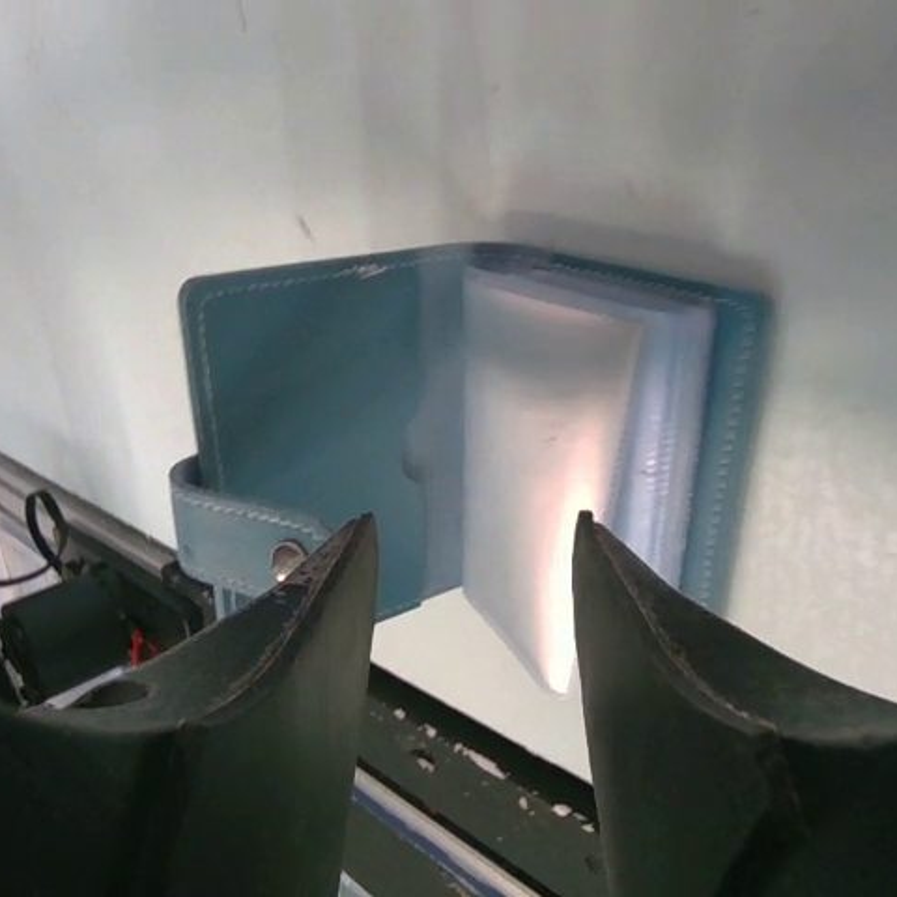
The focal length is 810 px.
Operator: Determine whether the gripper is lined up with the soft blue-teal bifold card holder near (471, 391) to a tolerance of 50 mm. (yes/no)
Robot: yes
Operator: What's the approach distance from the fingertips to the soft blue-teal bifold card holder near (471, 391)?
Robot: 2.6 in
